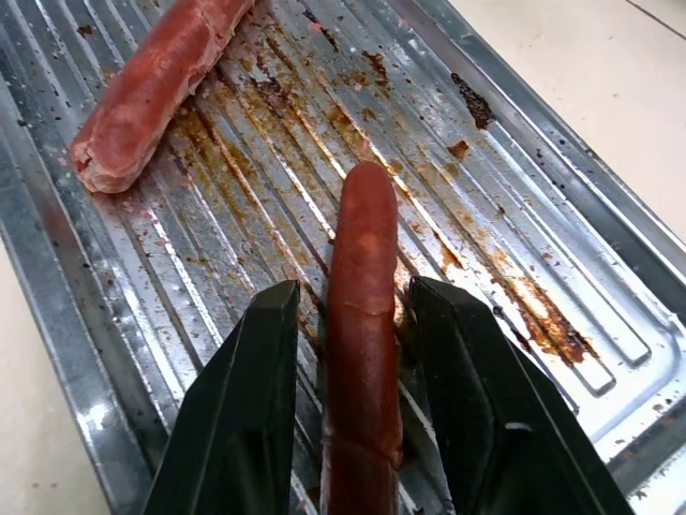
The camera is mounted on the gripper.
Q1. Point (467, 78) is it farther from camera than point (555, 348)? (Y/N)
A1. Y

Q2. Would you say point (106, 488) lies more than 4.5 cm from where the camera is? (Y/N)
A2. Y

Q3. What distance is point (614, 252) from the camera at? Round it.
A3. Approximately 12 cm.

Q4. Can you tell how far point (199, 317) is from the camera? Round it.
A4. I'd say 11 cm.

